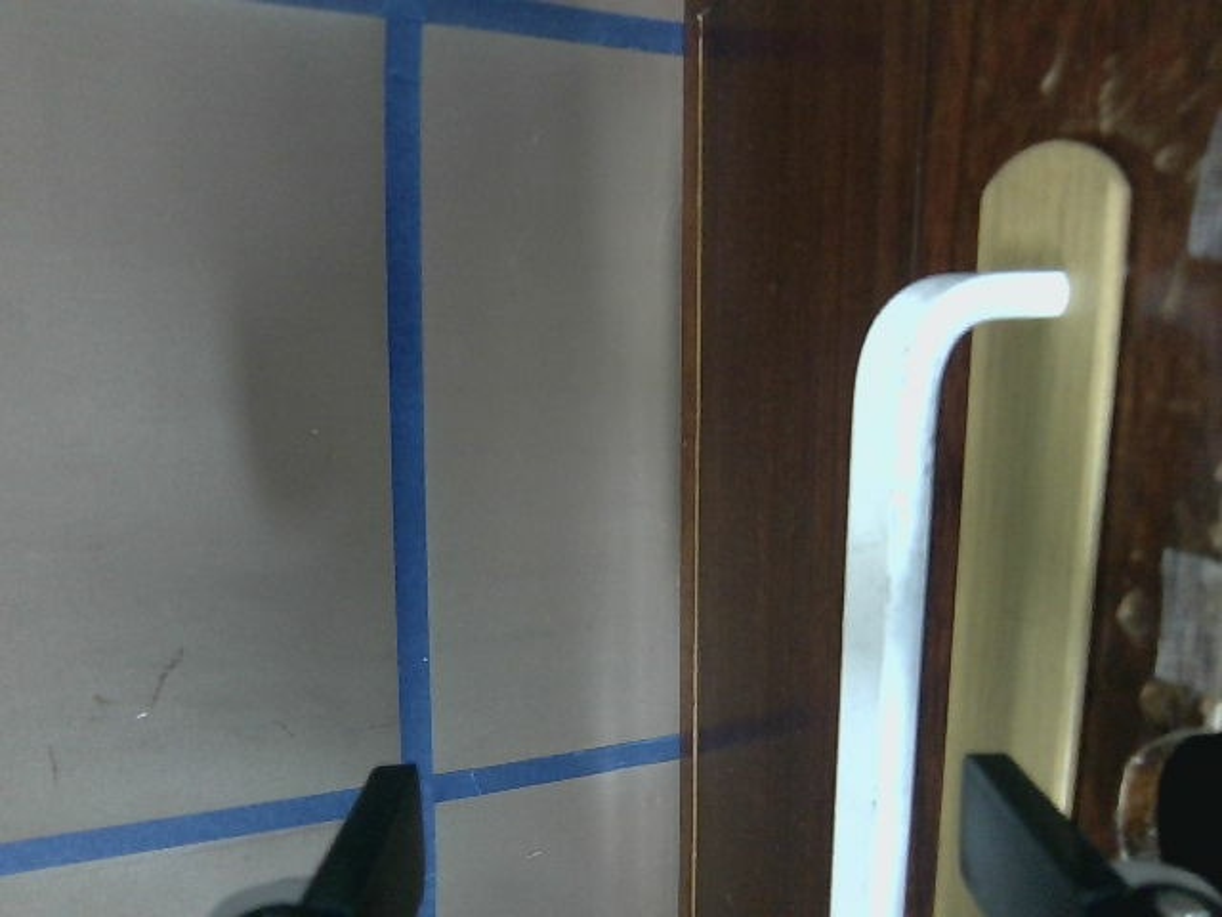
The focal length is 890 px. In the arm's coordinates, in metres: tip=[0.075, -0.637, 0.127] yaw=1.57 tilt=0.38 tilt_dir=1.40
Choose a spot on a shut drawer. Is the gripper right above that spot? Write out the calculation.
Shut drawer: at (1156, 325)
Going straight down, the gripper lands at: (502, 573)
Offset right in the image ≈ 0.059 m
Offset up in the image ≈ 0.080 m
Image right, in the arm's axes = (cos(yaw), sin(yaw)) = (cos(1.57), sin(1.57)) = (0.001, 1.000)
Image up, in the arm's axes = (-sin(yaw), cos(yaw)) = (-1.000, 0.001)
Move = offset right × image right + offset up × image up = 0.059 × (0.001, 1.000) + 0.080 × (-1.000, 0.001) = (-0.080, 0.059) m
New position = tip + move = (0.075, -0.637) + (-0.080, 0.059) = (-0.005, -0.578) m
Length of the move = √((-0.080)² + 0.059²) = 0.099 m
Lined up (within 0.02 m)? 0.099 ≥ 0.02, so no
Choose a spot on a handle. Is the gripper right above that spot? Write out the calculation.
Handle: at (888, 574)
Going straight down, the gripper lands at: (502, 573)
Offset right in the image ≈ 0.028 m
Offset up in the image ≈ 0.041 m
Image right, in the arm's axes = (cos(yaw), sin(yaw)) = (cos(1.57), sin(1.57)) = (0.001, 1.000)
Image up, in the arm's axes = (-sin(yaw), cos(yaw)) = (-1.000, 0.001)
Move = offset right × image right + offset up × image up = 0.028 × (0.001, 1.000) + 0.041 × (-1.000, 0.001) = (-0.041, 0.028) m
New position = tip + move = (0.075, -0.637) + (-0.041, 0.028) = (0.034, -0.609) m
Length of the move = √((-0.041)² + 0.028²) = 0.050 m
Lined up (within 0.02 m)? 0.050 ≥ 0.02, so no
